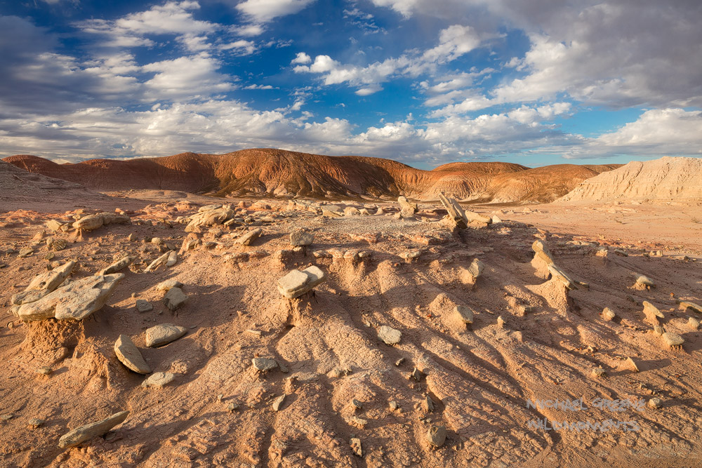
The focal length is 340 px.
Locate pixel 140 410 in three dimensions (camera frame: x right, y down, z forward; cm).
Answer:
(-264, 220, 429)

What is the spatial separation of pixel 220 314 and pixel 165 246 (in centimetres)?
470

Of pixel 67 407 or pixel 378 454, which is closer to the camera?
pixel 378 454

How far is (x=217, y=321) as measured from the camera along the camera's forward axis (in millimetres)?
5805

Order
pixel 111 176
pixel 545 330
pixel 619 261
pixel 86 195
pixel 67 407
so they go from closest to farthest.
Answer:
pixel 67 407, pixel 545 330, pixel 619 261, pixel 86 195, pixel 111 176

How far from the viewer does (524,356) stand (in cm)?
538

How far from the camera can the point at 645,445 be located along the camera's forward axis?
413cm

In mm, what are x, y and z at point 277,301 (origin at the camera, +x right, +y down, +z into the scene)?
(-1279, 1175, 5988)

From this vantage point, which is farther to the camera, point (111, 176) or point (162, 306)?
point (111, 176)

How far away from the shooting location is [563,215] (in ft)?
95.2

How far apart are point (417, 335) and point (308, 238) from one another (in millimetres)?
2758

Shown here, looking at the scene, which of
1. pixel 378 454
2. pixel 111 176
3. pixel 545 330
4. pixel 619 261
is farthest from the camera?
pixel 111 176

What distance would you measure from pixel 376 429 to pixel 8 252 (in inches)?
413

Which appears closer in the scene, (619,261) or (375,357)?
(375,357)

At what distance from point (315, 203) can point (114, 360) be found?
8.63 m

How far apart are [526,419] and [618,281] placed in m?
5.99

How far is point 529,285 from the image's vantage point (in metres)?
7.11

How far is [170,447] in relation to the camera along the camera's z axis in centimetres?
369

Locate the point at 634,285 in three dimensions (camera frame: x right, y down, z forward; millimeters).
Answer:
(6780, 1227, 8219)

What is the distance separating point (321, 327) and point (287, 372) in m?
0.98

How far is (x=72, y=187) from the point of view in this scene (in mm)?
32781

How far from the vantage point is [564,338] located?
19.7 feet

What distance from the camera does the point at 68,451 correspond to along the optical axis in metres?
3.70
